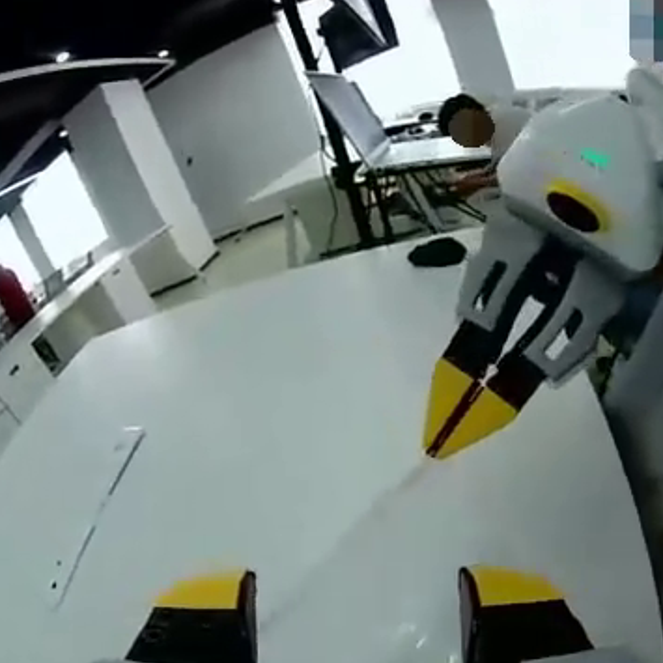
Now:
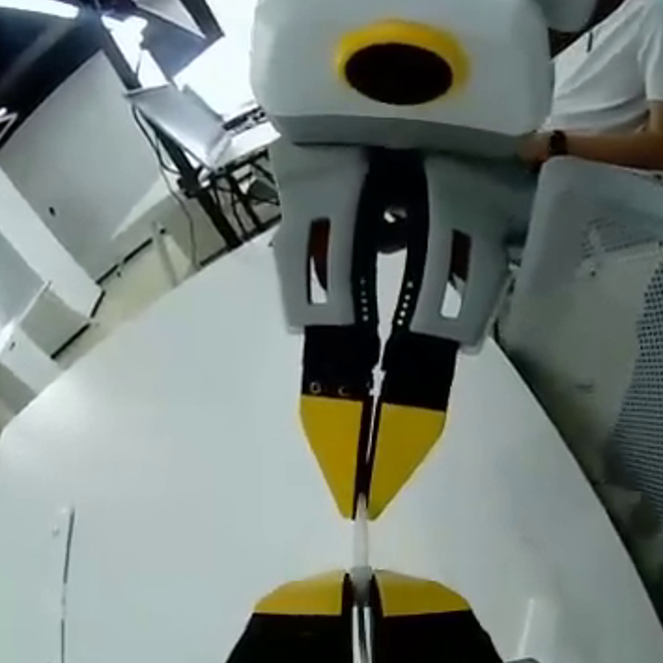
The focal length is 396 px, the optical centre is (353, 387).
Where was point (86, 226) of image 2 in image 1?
[220, 185]
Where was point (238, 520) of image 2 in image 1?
[313, 488]
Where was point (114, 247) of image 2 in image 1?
[242, 213]
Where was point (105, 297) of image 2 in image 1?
[218, 257]
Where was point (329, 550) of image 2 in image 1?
[393, 539]
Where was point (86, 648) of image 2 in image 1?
[107, 558]
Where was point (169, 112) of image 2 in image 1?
[341, 104]
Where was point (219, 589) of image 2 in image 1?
[271, 544]
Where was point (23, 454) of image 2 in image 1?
[99, 371]
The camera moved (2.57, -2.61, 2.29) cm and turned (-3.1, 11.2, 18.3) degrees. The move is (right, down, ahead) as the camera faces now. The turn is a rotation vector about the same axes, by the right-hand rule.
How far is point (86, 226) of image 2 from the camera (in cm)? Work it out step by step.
Same point in image 1: (220, 185)
Lens distortion: too large to triangulate
Depth by eye ≈ 374.8 cm
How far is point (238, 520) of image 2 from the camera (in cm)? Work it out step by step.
Same point in image 1: (313, 488)
Lens distortion: too large to triangulate
Depth by eye ≈ 33.2 cm
